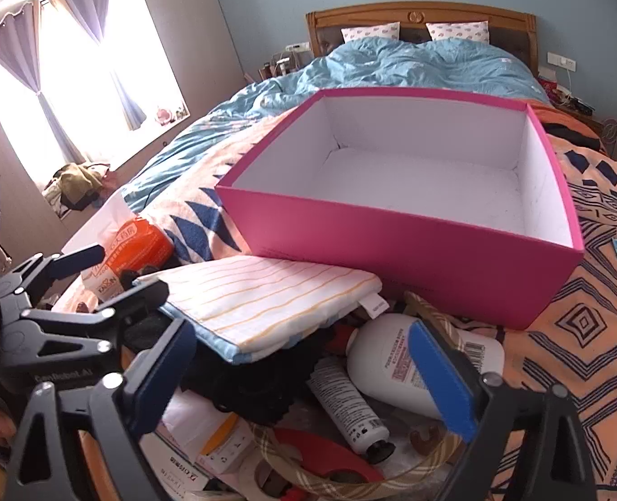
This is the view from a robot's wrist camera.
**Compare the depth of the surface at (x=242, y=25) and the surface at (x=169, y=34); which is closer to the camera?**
surface at (x=169, y=34)

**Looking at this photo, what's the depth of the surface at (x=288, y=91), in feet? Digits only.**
4.3

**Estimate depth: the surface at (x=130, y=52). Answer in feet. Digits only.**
5.1

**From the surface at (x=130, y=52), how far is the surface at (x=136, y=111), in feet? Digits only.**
1.9

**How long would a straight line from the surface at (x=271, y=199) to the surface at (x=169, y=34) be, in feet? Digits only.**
8.5

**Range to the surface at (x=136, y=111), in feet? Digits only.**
6.2

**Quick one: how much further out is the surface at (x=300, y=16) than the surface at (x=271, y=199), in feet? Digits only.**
5.1

